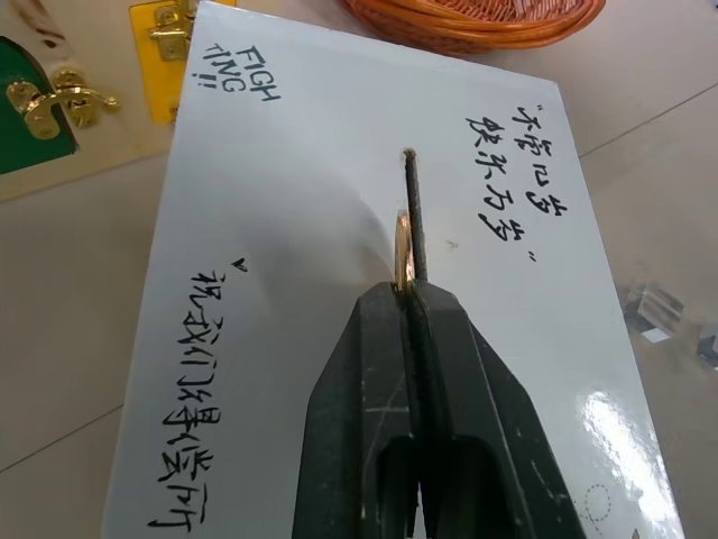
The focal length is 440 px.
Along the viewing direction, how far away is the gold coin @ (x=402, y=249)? 102 millimetres
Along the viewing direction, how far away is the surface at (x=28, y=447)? 172 millimetres
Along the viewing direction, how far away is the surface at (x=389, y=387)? 63 millimetres
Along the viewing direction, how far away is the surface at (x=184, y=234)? 95 millimetres
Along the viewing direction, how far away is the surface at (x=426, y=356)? 70 millimetres
